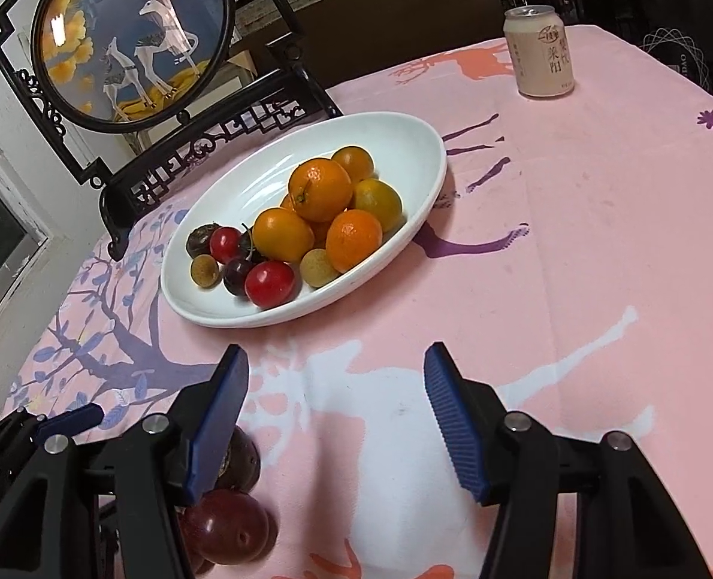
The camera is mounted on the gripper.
Q1. So how far away from us is the black carved stand seen at column 135, row 35 in this picture?
[A] 13.2in
[B] 41.2in
[C] 23.3in
A1. A

Q2. Of the two, the point at column 268, row 32 and the drink can seen at column 539, row 52, which one is farther back?
[A] the drink can seen at column 539, row 52
[B] the point at column 268, row 32
A2. B

Q3. Depth estimate for the white plate seen at column 407, row 136, please.
[A] 7.7in
[B] 11.7in
A3. B

Q4. Where along the depth axis is the point at column 164, row 41, counting from the camera?
[A] 25.0in
[B] 44.5in
[C] 14.0in
A4. C

Q5. Give the depth of the point at column 170, row 155 relative to the camera.
[A] 18.2in
[B] 11.7in
A5. A

